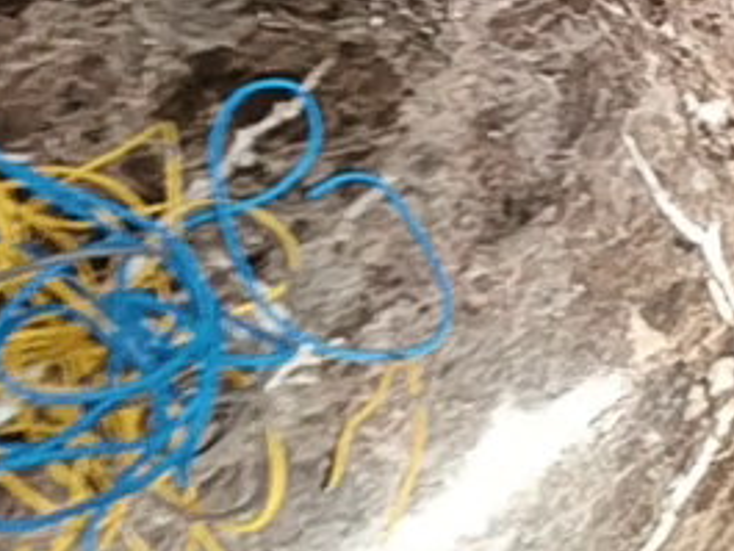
Say how much deeper pixel (427, 156) sits than pixel (23, 516). Answer: Seen from the camera, pixel (427, 156) lies further off than pixel (23, 516) by about 4.7 cm.
Give an estimate of the distance between pixel (6, 150) and pixel (23, 516). Answer: Taking depth into account, pixel (6, 150) and pixel (23, 516) are 8.9 cm apart.
Can you tell how far pixel (6, 150) is from the camera? Answer: In camera coordinates, pixel (6, 150) has a depth of 21.9 cm.
Pixel (344, 95) is how far from the camera? Answer: Measured from the camera, pixel (344, 95) is 25.2 cm away.
Depth to pixel (702, 319), please. Answer: Measured from the camera, pixel (702, 319) is 28.9 cm away.
Please compute the straight-line distance between pixel (483, 261) and pixel (427, 156). Answer: distance from pixel (483, 261) to pixel (427, 156) is roughly 3.3 cm
what's the real distance pixel (569, 159) to pixel (702, 319) Answer: Straight-line distance, pixel (569, 159) to pixel (702, 319): 6.8 cm.
So how far away from us is pixel (569, 159) in this picture? Answer: Seen from the camera, pixel (569, 159) lies at a depth of 27.6 cm.
